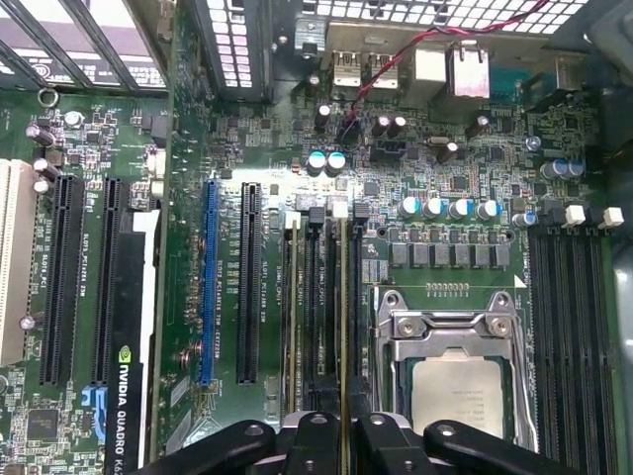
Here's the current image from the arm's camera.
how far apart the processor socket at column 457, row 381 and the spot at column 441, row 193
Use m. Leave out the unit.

0.09

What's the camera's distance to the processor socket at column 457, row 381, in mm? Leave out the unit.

180

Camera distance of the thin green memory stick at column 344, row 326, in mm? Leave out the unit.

168

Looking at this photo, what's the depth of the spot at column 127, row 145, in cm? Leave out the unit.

18

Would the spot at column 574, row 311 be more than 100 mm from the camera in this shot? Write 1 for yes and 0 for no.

1

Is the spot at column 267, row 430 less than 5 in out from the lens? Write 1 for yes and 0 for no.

1

